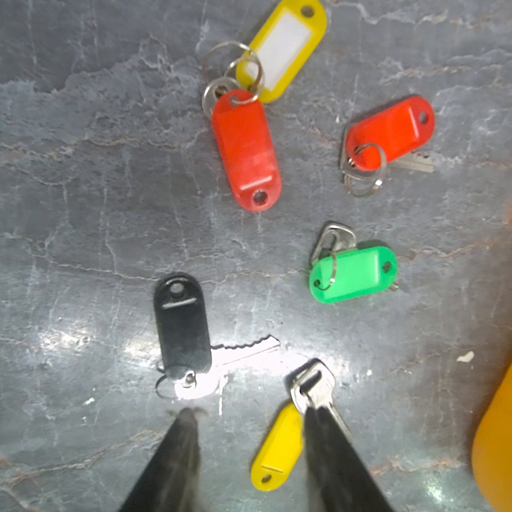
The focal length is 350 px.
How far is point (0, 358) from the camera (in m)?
0.141
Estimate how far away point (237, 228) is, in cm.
15.7
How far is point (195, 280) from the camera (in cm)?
15.5
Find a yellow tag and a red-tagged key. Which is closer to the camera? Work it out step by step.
Yellow tag: at (290, 35), depth ≈ 14.2 cm
Red-tagged key: at (400, 127), depth ≈ 16.5 cm
Depths: 14.2 < 16.5
Closer: yellow tag
